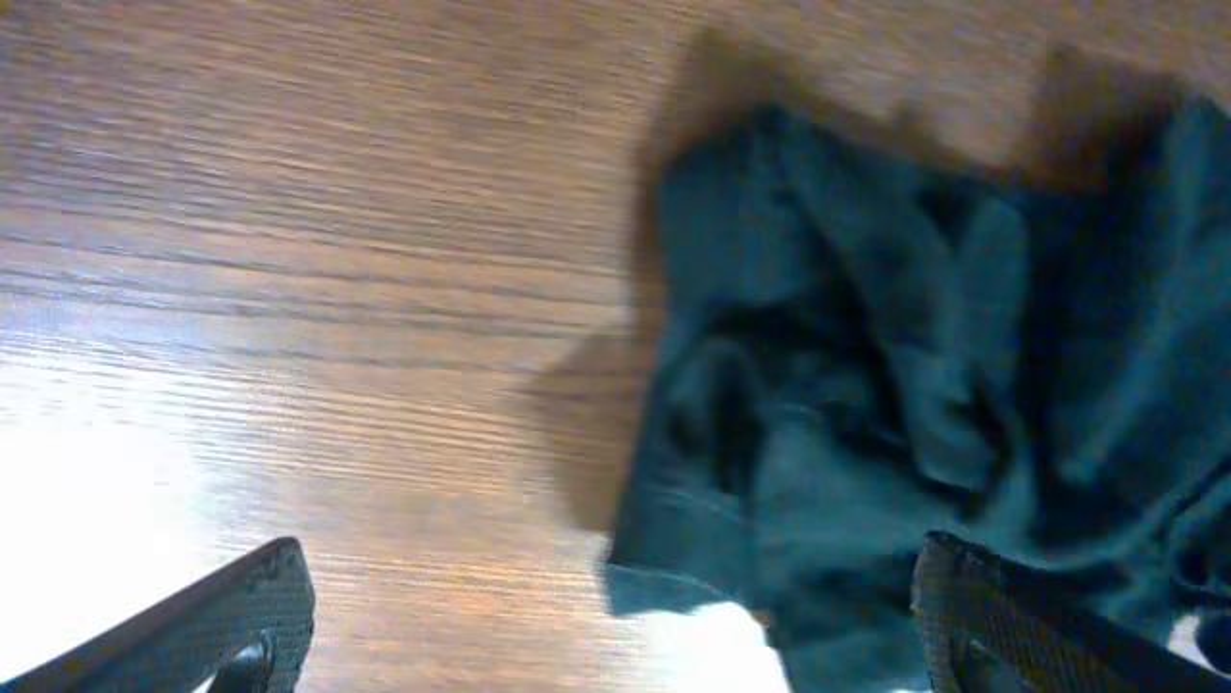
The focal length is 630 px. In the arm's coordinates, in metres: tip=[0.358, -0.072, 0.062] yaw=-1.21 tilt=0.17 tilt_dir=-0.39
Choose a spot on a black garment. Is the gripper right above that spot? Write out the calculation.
Black garment: at (947, 359)
Where the gripper would land: (582, 386)
Gap right in the picture: about 0.079 m
Gap up in the picture: about 0.016 m
Picture right, in the arm's axes = (cos(yaw), sin(yaw)) = (cos(-1.21), sin(-1.21)) = (0.353, -0.936)
Picture up, in the arm's axes = (-sin(yaw), cos(yaw)) = (0.936, 0.353)
Move = gap right * picture right + gap up * picture up = 0.079 * (0.353, -0.936) + 0.016 * (0.936, 0.353) = (0.043, -0.068) m
Goal = tip + move = (0.358, -0.072) + (0.043, -0.068) = (0.401, -0.140) m
Distance to move = sqrt(0.043^2 + (-0.068)^2) = 0.080 m
Lined up (within 0.02 m)? 0.080 >= 0.02, so no
